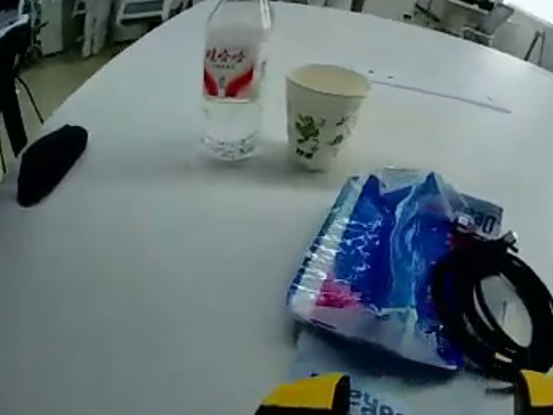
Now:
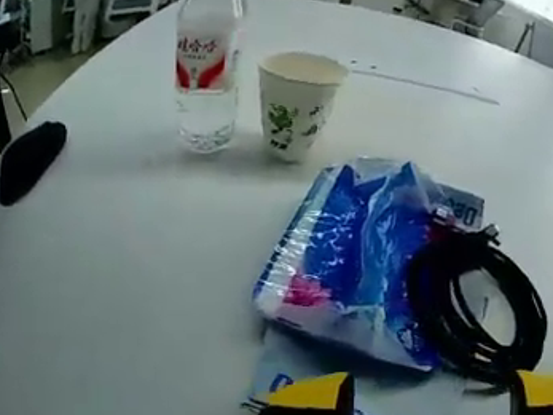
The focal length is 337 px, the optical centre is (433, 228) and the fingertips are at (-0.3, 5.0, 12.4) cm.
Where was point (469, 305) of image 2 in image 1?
[490, 309]
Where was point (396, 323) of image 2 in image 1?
[423, 325]
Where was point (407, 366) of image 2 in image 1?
[434, 365]
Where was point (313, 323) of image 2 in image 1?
[346, 325]
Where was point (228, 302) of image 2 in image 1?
[258, 306]
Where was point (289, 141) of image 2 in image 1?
[315, 150]
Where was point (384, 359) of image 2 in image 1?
[413, 359]
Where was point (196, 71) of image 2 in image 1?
[225, 80]
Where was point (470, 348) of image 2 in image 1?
[492, 348]
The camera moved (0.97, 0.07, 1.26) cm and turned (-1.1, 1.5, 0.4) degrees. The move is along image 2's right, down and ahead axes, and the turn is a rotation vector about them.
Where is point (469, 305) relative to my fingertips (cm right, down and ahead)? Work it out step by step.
Same point in image 1: (490, 309)
Lens distortion: too large to triangulate
Depth: about 22.1 cm
Right of the camera = (x - centre x) * depth / focal length = (469 - 433) * 22.1 / 337 = 2.4 cm
Down from the camera = (y - centre y) * depth / focal length = (305 - 228) * 22.1 / 337 = 5.0 cm
Offset = (right, down, depth) - fingertips = (2.4, 5.0, 22.1) - (-0.3, 5.0, 12.4) = (2.7, 0.0, 9.7) cm
Between the fingers? no
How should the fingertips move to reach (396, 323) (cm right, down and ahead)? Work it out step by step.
Same point in image 1: (423, 325)
Lens distortion: small
Corrected for the turn = (423, 325) rotated by (1.1, -1.5, -0.4) degrees = (415, 318)
Disparity in x = 415 - 396 = 19 px
Pixels from centre = 415 - 433 = -18 px
Depth = (focal length * move right - pixels from centre * move ahead) / disparity = (337 * 0.97 - (-18) * 1.26) / 19 = (326.89 - (-22.68)) / 19 = 349.57 / 19 = 18.4 cm
Right of the camera = (x - centre x) * depth / focal length = (396 - 433) * 18.4 / 337 = -2.0 cm
Down from the camera = (y - centre y) * depth / focal length = (323 - 228) * 18.4 / 337 = 5.2 cm
Offset = (right, down, depth) - fingertips = (-2.0, 5.2, 18.4) - (-0.3, 5.0, 12.4) = (-1.7, 0.2, 6.0) cm
Between the fingers? no
